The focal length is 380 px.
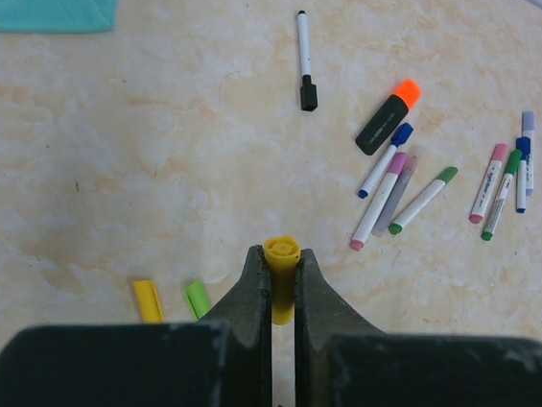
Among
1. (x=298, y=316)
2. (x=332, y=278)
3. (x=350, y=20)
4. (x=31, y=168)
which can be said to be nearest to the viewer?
(x=298, y=316)

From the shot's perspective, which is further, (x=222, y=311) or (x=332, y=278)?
(x=332, y=278)

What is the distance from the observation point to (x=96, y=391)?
0.104ft

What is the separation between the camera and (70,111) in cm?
28.2

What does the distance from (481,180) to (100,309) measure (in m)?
0.43

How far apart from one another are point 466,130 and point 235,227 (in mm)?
326

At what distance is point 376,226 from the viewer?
0.37 m

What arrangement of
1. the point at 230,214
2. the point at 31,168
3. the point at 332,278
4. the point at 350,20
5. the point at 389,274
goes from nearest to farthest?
the point at 31,168 < the point at 230,214 < the point at 332,278 < the point at 389,274 < the point at 350,20

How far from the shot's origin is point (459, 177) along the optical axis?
43.7cm

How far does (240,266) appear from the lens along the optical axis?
0.31 m

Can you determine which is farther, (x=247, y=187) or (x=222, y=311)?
(x=247, y=187)

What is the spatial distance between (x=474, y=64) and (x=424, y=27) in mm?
91

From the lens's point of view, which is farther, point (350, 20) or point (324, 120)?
point (350, 20)

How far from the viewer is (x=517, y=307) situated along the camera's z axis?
438 mm

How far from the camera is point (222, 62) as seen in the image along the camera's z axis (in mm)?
339

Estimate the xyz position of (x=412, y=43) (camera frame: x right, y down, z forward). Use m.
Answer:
(0.171, -0.192, 0.445)

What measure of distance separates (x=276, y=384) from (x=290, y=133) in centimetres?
29.8

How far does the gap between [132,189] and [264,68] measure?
16.7cm

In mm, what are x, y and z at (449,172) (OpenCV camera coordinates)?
(204, -36, 421)

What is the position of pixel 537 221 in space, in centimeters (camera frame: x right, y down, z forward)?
(35.6, 2.4, 48.2)

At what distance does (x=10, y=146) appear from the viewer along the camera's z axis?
0.864 feet

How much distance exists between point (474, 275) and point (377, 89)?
23.9cm

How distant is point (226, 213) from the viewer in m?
0.32
